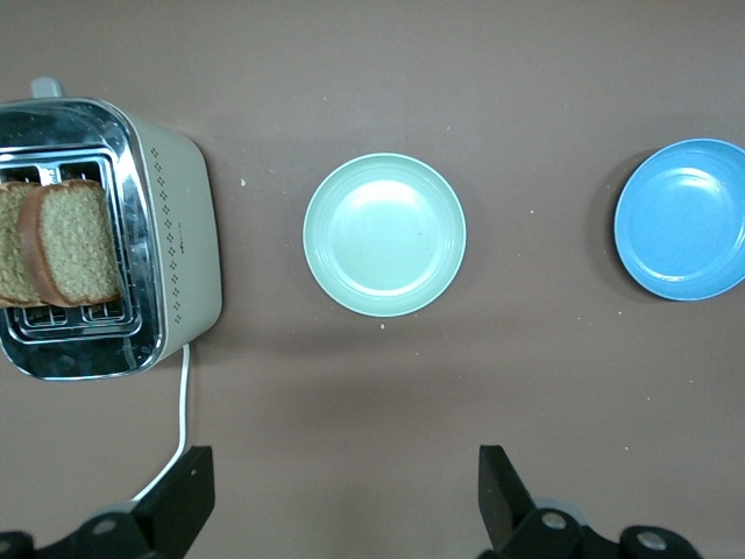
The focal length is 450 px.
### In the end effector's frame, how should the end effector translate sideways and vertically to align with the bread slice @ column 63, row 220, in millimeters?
246 mm left, then 96 mm up

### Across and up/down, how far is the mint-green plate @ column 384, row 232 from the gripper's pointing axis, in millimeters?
20 mm right, then 92 mm up

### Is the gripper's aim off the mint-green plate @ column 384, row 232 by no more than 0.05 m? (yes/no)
no

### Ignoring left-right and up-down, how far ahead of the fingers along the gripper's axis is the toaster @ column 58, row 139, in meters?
0.230 m

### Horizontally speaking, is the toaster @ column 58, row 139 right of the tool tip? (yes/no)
no

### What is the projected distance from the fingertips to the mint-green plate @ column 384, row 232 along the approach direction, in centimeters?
41.3 cm

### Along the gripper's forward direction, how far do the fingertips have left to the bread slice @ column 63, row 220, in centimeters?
21.0 cm

